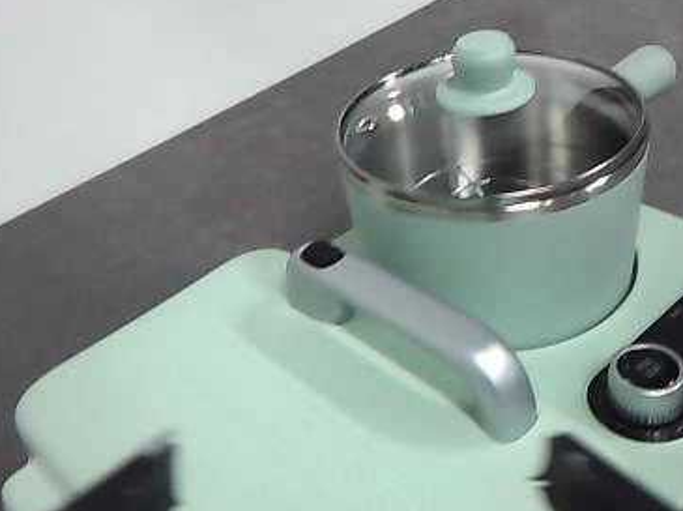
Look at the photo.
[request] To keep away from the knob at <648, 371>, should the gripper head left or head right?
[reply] left
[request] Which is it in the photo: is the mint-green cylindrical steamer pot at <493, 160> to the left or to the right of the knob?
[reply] left
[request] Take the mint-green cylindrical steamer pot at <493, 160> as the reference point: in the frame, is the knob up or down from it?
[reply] down
